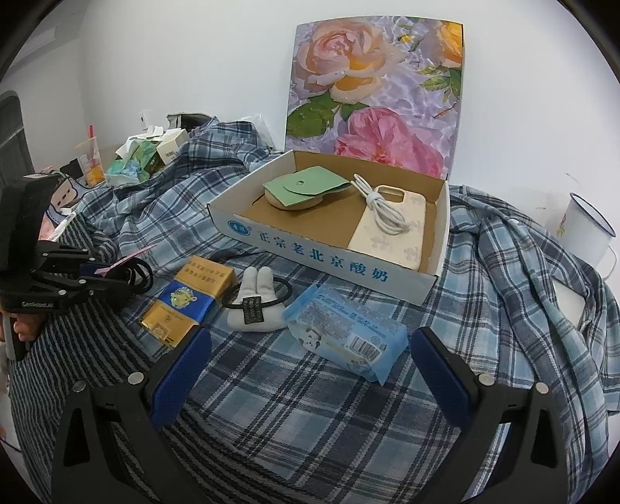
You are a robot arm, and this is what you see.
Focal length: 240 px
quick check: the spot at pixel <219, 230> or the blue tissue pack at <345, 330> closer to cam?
The blue tissue pack at <345, 330>
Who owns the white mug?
Can't tell from the photo.
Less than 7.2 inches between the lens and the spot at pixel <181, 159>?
No
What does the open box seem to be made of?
It seems to be made of cardboard.
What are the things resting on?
A blue plaid cloth
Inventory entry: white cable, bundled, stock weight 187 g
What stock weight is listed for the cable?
The listed stock weight is 187 g.
